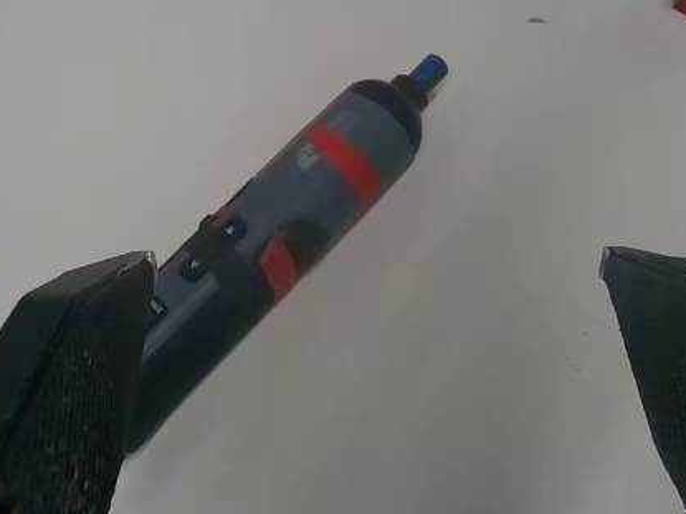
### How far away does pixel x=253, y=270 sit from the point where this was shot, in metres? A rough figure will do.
0.19m

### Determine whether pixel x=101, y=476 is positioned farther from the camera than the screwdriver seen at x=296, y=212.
no

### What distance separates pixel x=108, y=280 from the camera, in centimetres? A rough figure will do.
8cm

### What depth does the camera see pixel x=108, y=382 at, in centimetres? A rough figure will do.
8cm

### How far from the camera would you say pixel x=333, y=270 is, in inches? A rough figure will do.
9in

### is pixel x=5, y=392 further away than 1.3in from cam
yes

